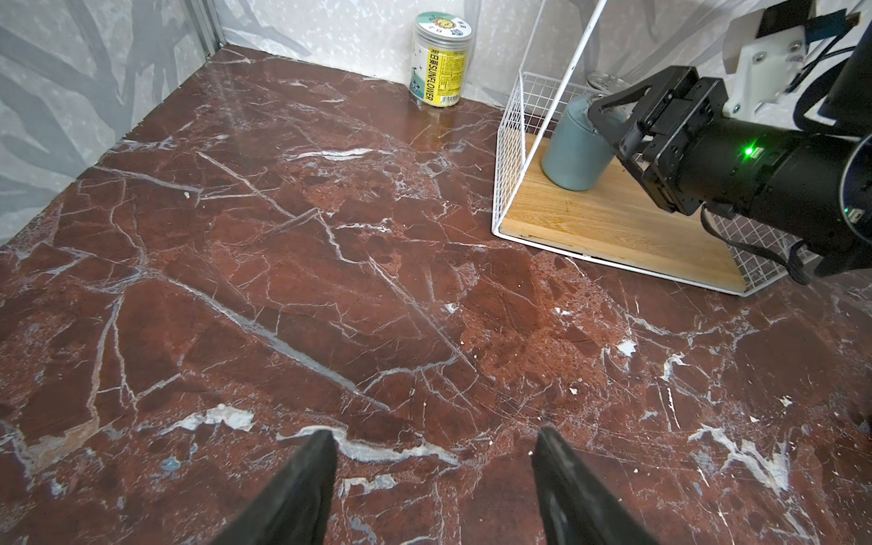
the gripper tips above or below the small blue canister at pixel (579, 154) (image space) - below
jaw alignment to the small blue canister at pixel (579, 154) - right 17.1 cm, up 4.1 cm
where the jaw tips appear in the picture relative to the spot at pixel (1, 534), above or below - above
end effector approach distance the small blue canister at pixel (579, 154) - 31.4 cm
